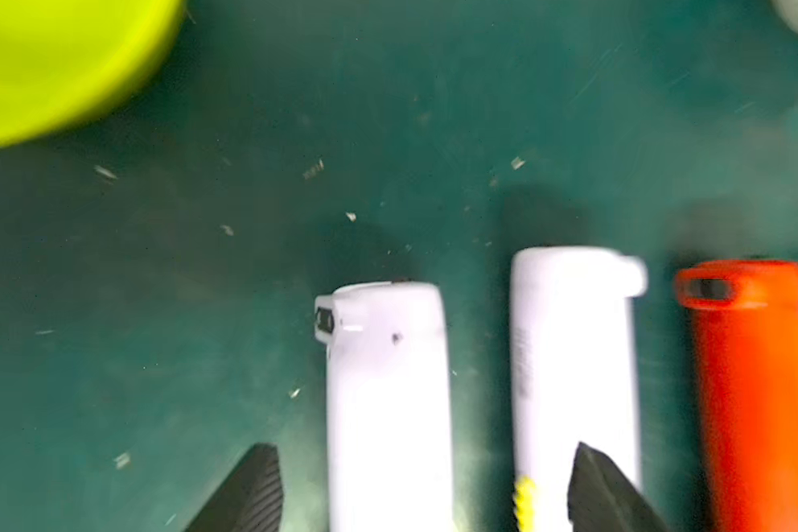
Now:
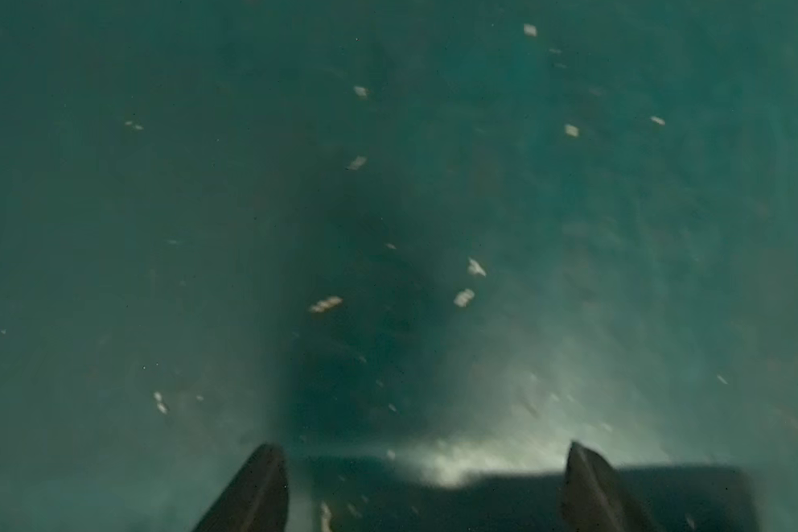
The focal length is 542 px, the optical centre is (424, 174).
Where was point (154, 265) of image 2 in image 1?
out of view
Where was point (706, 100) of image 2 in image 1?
[7, 466]
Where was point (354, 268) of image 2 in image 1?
out of view
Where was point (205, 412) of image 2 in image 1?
out of view
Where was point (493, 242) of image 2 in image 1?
out of view
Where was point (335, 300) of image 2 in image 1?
out of view
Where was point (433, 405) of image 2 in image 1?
out of view
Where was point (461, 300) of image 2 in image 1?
out of view
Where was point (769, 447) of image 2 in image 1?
out of view
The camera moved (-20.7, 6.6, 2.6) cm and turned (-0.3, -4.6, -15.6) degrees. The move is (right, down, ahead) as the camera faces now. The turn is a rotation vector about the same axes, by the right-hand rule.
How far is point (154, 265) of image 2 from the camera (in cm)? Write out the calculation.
Same point in image 1: out of view, so can't triangulate
Estimated depth ≈ 13.0 cm
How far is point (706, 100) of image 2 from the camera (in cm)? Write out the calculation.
Same point in image 1: (7, 466)
Lens distortion: small, but non-square pixels can throw off triangulation
Estimated depth ≈ 14.8 cm
